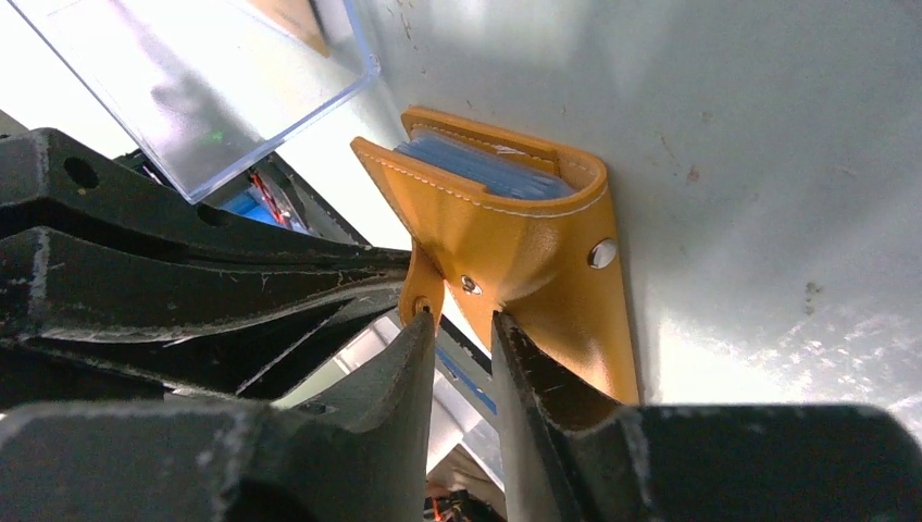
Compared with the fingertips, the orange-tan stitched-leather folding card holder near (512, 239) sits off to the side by 10mm right.
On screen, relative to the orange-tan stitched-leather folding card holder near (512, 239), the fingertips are lower.
